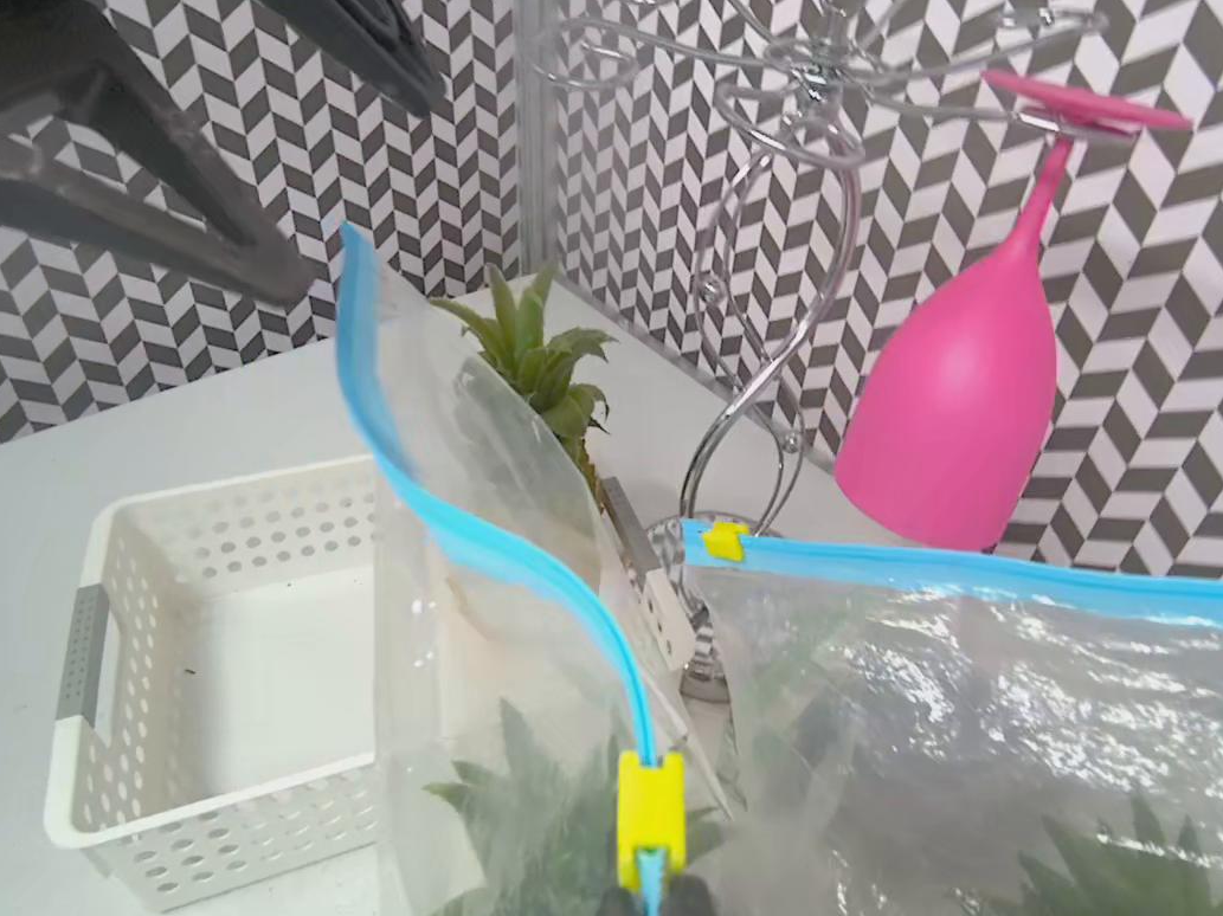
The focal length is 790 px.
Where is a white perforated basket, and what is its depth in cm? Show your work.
Position in the image: (216, 755)
Opposite edges: (211, 485), (211, 895)
Size in the image = 895 − 485 = 410 px
Real size ≈ 21.5 cm
Distance from the camera = focal length × real size ÷ size in the image = 790 × 21.5 ÷ 410 = 41.4 cm
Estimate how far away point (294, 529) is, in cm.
51.5
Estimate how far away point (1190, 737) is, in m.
0.167
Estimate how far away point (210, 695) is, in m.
0.464
